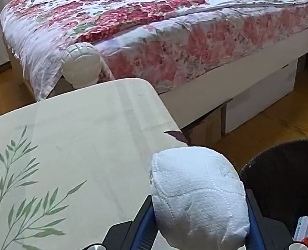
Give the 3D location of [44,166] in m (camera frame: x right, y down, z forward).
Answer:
(-0.116, 0.042, 0.259)

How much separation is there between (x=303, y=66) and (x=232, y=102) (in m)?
0.91

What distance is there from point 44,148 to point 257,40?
3.078ft

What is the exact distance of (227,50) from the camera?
34.64 inches

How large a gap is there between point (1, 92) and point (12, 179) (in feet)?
7.33

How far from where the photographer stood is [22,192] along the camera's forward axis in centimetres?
23.3

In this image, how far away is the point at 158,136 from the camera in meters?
0.28

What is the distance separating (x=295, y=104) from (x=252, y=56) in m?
0.56

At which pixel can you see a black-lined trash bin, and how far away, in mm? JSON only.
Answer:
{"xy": [281, 167], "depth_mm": 330}

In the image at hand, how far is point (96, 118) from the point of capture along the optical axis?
31.8 cm

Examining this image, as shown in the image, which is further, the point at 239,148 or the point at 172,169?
the point at 239,148

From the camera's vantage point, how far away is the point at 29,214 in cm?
21.1

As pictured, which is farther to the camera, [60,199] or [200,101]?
[200,101]

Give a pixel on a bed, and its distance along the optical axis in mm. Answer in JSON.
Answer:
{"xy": [169, 18], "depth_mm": 733}

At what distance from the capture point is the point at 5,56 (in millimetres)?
2465

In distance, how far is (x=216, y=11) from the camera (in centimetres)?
81.4

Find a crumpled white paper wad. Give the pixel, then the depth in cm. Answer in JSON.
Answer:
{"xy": [199, 199], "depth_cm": 9.7}

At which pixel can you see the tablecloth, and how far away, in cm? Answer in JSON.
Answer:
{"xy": [32, 173], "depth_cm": 25.3}

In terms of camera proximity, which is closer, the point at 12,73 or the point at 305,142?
the point at 305,142

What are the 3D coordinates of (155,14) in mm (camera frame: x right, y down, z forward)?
(-4, -331, 745)

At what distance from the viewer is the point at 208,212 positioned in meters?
0.09
